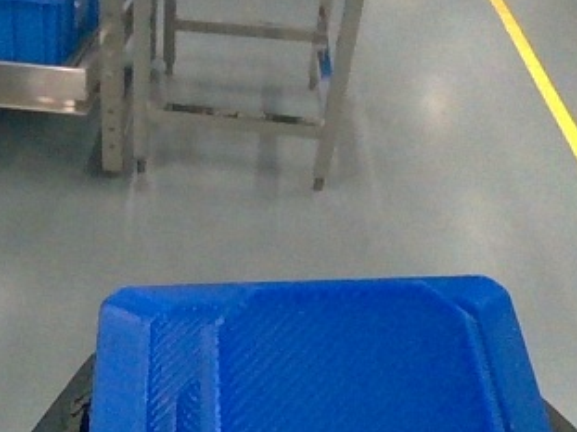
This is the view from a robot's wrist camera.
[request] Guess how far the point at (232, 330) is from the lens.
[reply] It's roughly 7.3cm from the lens.
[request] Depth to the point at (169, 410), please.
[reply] It's roughly 7.0cm from the lens.
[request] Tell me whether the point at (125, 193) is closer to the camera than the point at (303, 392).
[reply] no
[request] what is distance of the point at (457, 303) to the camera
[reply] That's 7.7cm.
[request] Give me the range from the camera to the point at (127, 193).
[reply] I'd say 185.3cm.
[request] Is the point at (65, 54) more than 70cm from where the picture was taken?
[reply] yes
